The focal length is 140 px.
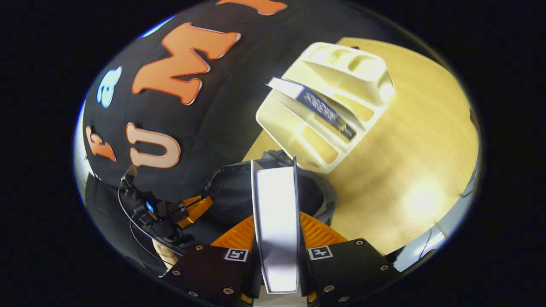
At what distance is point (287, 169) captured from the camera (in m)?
0.118

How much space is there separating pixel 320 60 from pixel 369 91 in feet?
0.523

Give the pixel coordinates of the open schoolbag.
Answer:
(306,192)

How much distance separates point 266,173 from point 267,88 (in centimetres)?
53.1

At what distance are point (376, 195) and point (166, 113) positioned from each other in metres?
0.760

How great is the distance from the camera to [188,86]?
34.5 centimetres

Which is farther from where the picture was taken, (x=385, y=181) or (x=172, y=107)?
(x=172, y=107)

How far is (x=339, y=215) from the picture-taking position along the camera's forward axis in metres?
0.339

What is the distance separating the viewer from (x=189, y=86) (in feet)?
1.140

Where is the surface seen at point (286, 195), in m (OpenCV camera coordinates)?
(0.010, 0.037, 0.110)

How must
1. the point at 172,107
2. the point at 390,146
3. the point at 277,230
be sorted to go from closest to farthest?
the point at 277,230 < the point at 390,146 < the point at 172,107

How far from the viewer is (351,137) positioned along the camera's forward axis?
1.089ft

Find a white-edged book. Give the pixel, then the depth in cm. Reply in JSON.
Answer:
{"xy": [276, 221], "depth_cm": 10.4}

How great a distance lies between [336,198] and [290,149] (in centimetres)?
20.3

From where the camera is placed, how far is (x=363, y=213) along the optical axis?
0.297m

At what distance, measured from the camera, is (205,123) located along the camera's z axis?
1.675 ft

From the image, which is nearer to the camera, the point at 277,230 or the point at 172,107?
the point at 277,230

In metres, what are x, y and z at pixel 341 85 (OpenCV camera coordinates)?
(0.198, -0.238, 0.309)

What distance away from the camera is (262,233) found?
0.101 meters
